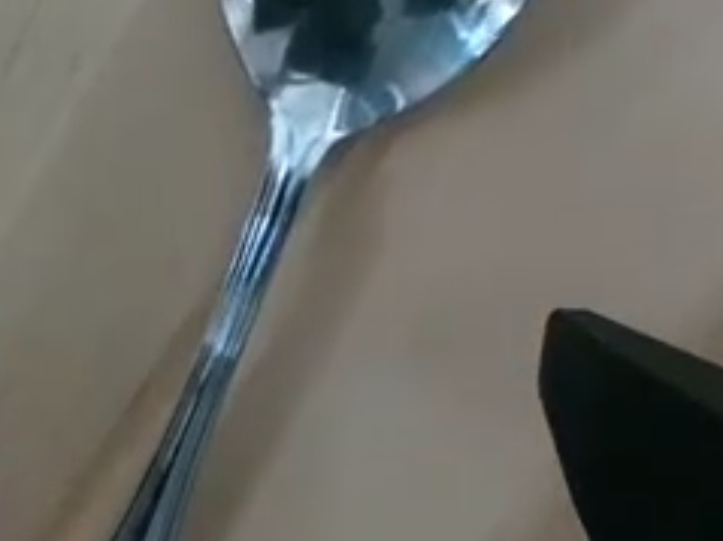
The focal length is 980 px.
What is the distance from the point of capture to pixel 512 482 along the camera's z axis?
0.15 m

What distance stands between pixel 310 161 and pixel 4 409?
61 millimetres

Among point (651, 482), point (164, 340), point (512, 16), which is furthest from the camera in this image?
point (164, 340)

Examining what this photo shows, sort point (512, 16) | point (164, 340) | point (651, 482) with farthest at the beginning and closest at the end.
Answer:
point (164, 340), point (512, 16), point (651, 482)

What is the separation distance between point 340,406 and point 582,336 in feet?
0.17

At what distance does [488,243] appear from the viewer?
14.0 cm

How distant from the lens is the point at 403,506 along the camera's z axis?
153 mm

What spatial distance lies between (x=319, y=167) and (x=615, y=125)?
1.54 inches

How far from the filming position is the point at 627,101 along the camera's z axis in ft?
0.44

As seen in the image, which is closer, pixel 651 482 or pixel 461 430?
pixel 651 482

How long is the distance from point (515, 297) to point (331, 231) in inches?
1.07

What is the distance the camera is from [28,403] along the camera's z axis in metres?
0.14

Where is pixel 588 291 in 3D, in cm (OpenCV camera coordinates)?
(3.0, 0.3, 14.3)

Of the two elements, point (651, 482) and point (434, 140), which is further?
point (434, 140)

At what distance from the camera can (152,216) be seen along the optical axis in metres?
0.14

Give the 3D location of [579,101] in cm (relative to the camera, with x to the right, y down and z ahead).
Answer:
(2.8, -2.2, 13.4)

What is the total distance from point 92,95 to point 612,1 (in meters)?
0.07

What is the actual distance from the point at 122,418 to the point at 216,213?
3.6cm

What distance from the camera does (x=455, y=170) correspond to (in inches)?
5.35

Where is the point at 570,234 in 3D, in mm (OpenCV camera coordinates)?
(27, -5, 140)

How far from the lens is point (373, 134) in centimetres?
13.2

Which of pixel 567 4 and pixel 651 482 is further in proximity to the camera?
pixel 567 4

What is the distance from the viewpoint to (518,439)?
0.15 m
